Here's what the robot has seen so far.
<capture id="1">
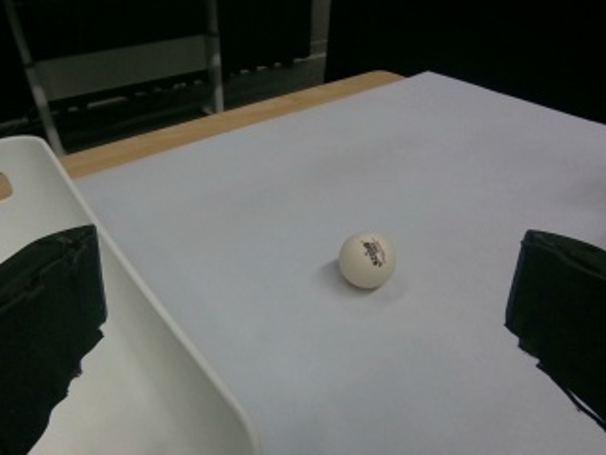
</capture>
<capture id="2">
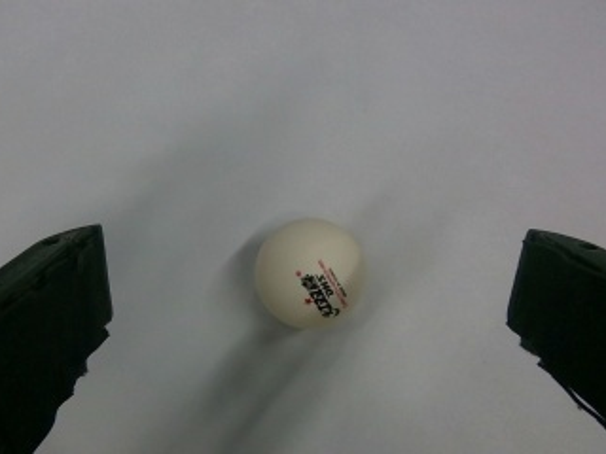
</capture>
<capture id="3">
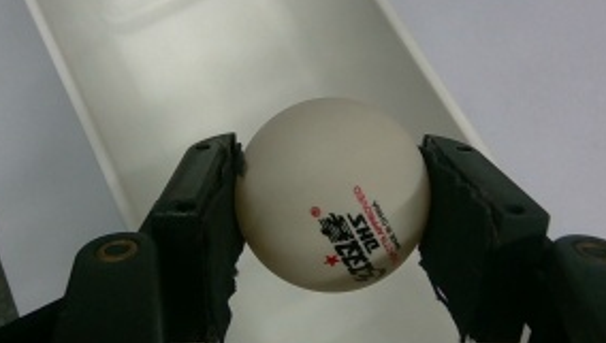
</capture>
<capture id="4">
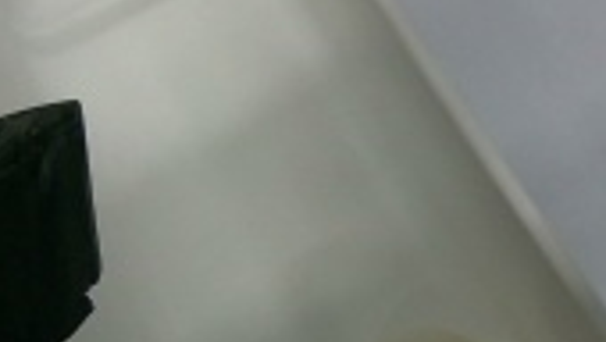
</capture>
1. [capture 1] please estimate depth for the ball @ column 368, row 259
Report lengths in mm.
281 mm
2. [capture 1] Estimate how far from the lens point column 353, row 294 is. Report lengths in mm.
297 mm
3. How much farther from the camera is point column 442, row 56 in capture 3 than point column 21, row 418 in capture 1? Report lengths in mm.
166 mm
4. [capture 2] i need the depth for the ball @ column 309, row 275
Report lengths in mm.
131 mm
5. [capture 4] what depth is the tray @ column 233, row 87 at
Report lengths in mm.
243 mm
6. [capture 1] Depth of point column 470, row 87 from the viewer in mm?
667 mm
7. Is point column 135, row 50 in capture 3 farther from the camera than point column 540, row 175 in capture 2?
yes
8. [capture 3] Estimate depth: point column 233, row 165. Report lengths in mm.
97 mm
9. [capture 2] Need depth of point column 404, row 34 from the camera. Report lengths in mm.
210 mm
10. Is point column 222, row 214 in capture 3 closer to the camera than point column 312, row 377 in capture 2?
yes
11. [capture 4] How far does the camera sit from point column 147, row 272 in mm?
232 mm
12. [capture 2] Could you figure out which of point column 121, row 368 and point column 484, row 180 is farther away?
point column 484, row 180
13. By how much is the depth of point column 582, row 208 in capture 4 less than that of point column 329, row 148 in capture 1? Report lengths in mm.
257 mm
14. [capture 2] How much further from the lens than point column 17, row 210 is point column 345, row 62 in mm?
40 mm
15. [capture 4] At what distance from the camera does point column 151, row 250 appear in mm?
234 mm
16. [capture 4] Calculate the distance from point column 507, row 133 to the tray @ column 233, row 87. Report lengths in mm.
85 mm
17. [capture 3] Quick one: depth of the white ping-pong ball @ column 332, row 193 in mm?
86 mm
